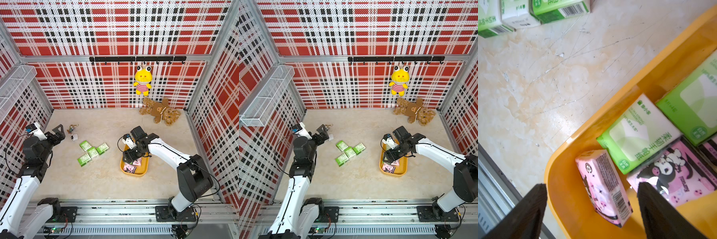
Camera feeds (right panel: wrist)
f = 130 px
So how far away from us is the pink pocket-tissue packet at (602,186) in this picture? It's roughly 14.1 cm from the lens.
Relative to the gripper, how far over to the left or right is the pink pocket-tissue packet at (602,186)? Should be 1.3 cm right.
